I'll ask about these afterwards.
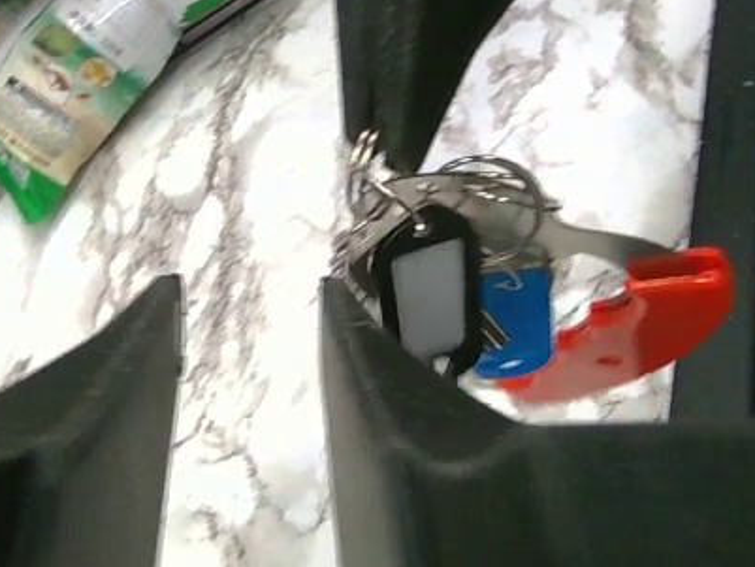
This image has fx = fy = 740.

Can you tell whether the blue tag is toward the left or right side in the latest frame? right
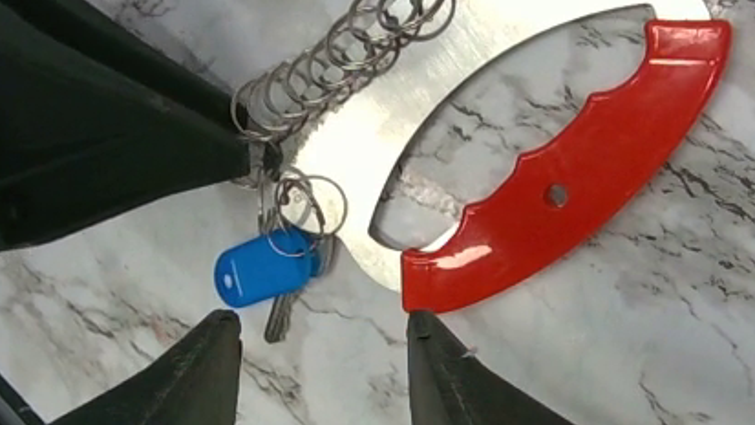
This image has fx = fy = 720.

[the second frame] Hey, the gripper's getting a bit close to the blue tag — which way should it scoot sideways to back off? right
